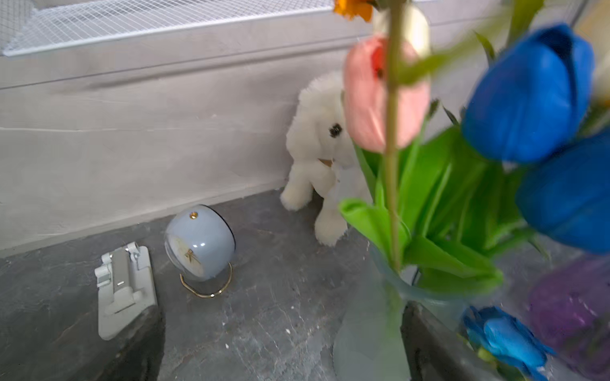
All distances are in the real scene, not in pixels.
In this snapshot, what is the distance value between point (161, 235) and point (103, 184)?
12.1cm

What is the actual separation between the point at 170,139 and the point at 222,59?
14.4 centimetres

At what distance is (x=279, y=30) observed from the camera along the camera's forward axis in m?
0.363

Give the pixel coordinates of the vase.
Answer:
(372, 340)

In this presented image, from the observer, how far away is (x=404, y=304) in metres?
0.191

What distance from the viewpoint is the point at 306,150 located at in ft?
1.152

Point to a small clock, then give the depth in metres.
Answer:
(200,244), 0.313 metres

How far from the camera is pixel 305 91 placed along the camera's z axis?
0.326 meters

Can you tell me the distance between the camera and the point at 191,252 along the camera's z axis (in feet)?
1.020

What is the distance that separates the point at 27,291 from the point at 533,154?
0.550m

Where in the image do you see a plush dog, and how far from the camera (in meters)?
(319, 155), 0.353 meters

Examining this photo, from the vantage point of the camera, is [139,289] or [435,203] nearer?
[435,203]

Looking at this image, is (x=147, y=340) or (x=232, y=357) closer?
(x=147, y=340)

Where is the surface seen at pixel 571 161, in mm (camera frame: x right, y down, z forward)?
(84, -9, 93)

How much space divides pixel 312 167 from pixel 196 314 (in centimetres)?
23.9

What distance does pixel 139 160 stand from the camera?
1.335ft

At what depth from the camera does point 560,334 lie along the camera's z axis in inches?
12.89

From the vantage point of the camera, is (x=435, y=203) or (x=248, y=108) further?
(x=248, y=108)

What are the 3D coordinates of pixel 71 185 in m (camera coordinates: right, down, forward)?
(-0.364, -0.008, 0.390)

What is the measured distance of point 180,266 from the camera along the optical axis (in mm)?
341
